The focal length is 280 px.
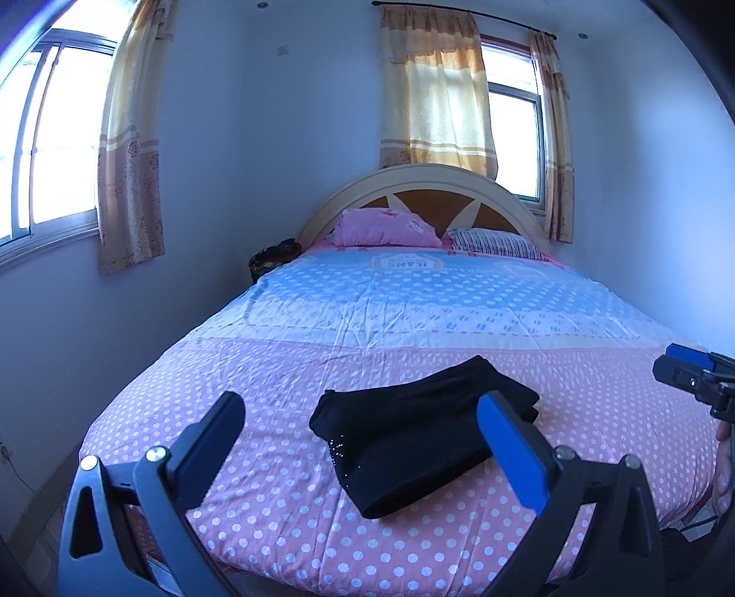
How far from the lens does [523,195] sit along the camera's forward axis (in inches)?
72.51

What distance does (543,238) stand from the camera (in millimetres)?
1775

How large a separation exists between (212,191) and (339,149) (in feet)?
3.143

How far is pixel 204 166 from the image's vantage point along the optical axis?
144.7 centimetres

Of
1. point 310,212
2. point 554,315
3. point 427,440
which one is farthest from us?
point 310,212

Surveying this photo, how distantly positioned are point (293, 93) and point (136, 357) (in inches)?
82.41

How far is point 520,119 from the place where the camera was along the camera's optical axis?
1.591 meters

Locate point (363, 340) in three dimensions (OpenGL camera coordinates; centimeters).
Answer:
(1.1, -5.6, -58.5)

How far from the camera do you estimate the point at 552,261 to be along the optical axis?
1464mm

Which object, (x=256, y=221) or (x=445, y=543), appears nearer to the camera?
(x=445, y=543)

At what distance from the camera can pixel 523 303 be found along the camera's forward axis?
0.786 m

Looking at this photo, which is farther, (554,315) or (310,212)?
(310,212)

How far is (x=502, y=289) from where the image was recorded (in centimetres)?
91.9

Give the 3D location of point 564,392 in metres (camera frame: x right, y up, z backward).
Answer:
(0.365, -0.140, -0.386)

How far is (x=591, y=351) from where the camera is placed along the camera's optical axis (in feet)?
1.637

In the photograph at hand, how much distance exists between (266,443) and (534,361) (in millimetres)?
513

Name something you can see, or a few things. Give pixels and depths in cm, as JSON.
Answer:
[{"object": "curved headboard", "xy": [437, 184], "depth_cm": 178.3}, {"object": "striped pillow", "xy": [496, 244], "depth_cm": 158.8}, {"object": "bed", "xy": [276, 519], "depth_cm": 22.4}, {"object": "pink pillow", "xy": [386, 228], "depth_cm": 153.4}]

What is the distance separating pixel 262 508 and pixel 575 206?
2591 mm
